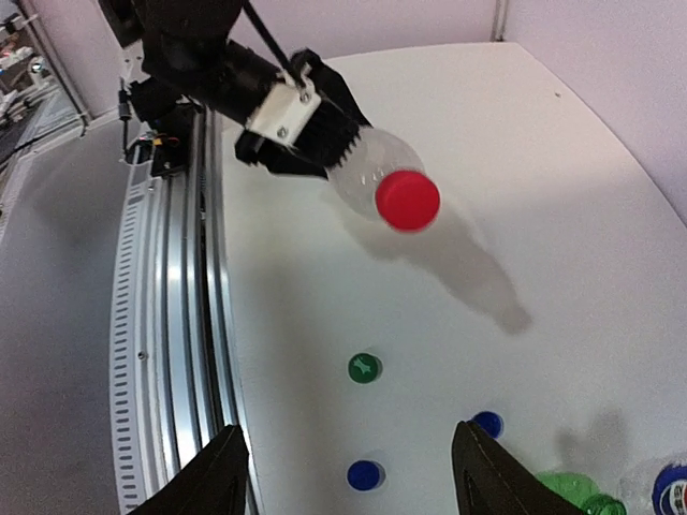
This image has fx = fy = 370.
If the camera's view of one object were obstructed by the other after lining them up, which would be doing the obstructing, the green cap at (363, 365) or the green bottle at (575, 488)? the green bottle
Consider two claims. First: the green cap at (363, 365) is farther from the lens than the green bottle at (575, 488). Second: the green bottle at (575, 488) is farther from the lens than the green cap at (363, 365). Which one is correct, the second claim or the first claim? the first claim
Answer true or false: the round red plastic cap at (406, 197) is to the right of the green bottle at (575, 488). false
Measuring in pixels up from the bottom edge of the photo, is the green bottle at (575, 488) at a lesser height than the green cap at (363, 365)? yes
Pick the item nearer the photo's right edge: the green bottle at (575, 488) or the green cap at (363, 365)? the green bottle
